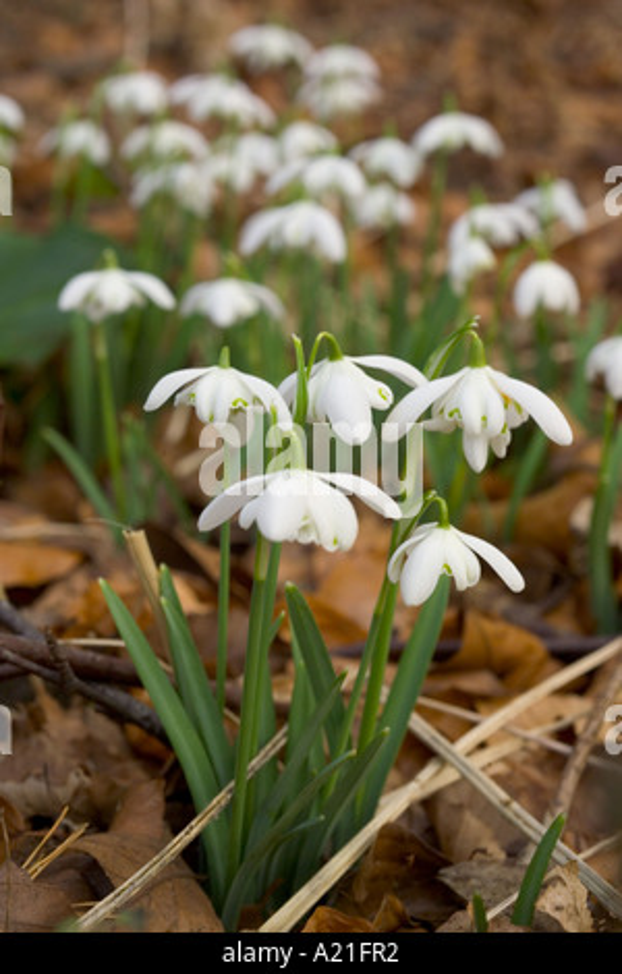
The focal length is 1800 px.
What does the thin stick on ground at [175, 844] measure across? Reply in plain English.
The real width of the thin stick on ground at [175, 844] is roughly 0.3cm.

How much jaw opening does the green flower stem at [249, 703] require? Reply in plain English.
The width of the green flower stem at [249, 703] is 0.3cm.

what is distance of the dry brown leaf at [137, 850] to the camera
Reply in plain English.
From the viewpoint of this photo, the dry brown leaf at [137, 850] is 39.3cm away.

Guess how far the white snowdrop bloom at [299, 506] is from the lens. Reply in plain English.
The camera is separated from the white snowdrop bloom at [299, 506] by 32.4cm.

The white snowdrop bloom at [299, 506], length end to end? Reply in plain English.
A ruler laid along the white snowdrop bloom at [299, 506] would read about 3.5cm.

